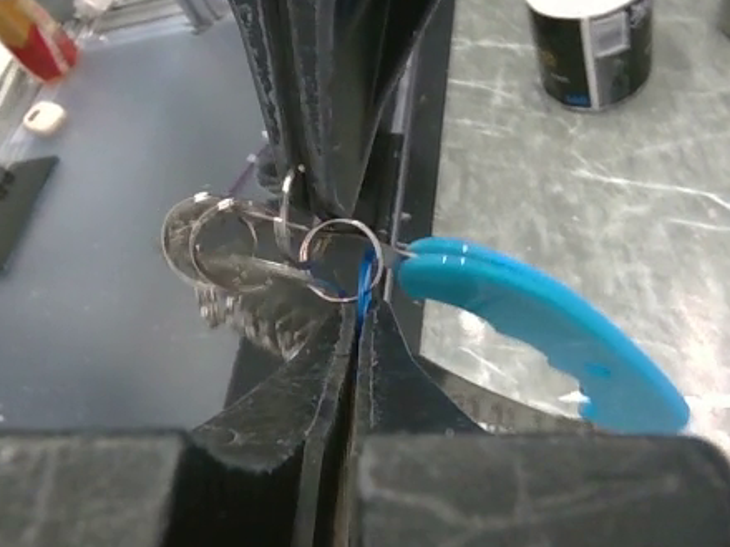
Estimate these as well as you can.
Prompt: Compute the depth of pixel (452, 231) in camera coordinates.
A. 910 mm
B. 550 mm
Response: B.

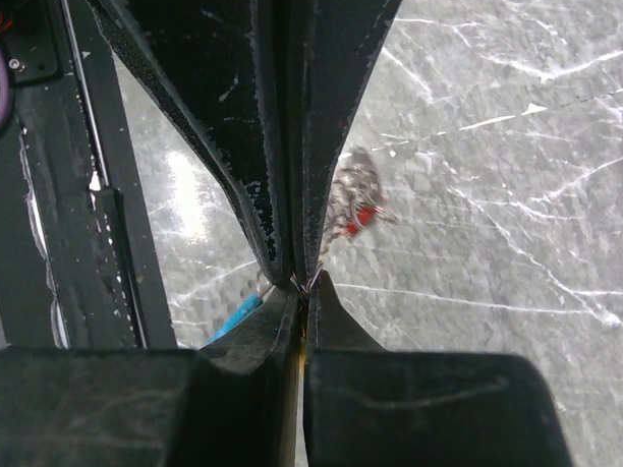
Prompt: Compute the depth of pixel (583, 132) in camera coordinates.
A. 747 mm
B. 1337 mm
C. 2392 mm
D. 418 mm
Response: D.

